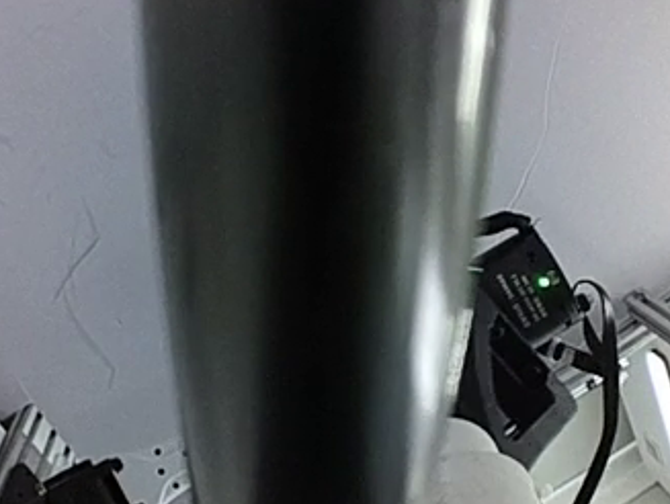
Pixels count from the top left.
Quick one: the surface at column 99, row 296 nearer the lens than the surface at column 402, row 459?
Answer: no
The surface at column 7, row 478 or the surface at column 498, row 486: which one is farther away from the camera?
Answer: surface at column 7, row 478
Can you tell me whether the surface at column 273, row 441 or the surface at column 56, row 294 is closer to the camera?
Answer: surface at column 273, row 441
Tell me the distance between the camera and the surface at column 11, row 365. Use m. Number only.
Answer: 0.744
